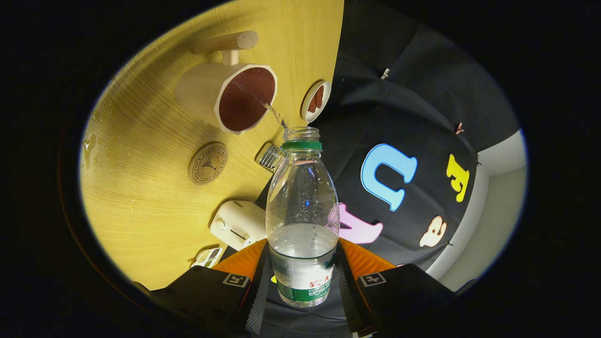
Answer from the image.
Which one is deeper in the image, the point at (202, 105) or the point at (357, 124)?
=> Looks like the point at (357, 124).
nearer the camera? the point at (259, 244) or the point at (381, 197)
=> I'd say the point at (259, 244).
Give me the range from the camera to the point at (350, 245).
=> Approximately 0.115 meters.
How far from the camera would you say the point at (236, 258) is?
=> Estimated at 0.092 meters.
The point at (278, 201) — depth?
=> I'd say 0.103 meters.
